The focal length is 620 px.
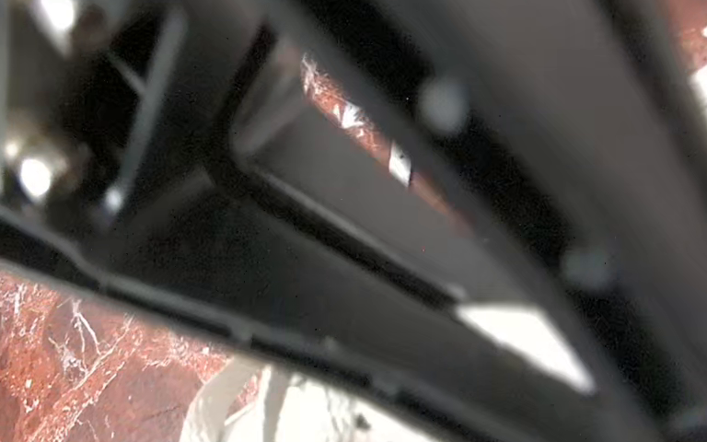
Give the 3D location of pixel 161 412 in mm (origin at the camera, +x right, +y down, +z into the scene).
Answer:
(-81, 73, 255)

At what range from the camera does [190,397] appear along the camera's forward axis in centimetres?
25.1

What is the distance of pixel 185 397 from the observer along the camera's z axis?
251 millimetres

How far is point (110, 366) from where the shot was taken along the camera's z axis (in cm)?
27.7

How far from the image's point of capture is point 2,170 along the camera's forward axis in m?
0.054

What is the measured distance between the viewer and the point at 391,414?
0.212ft

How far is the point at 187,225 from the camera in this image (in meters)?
0.065

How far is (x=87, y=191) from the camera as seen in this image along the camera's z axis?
5.9 centimetres

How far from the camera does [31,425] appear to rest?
0.952 feet

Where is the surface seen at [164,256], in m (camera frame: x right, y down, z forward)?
(-0.020, 0.003, 0.063)

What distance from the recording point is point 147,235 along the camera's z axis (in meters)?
0.063
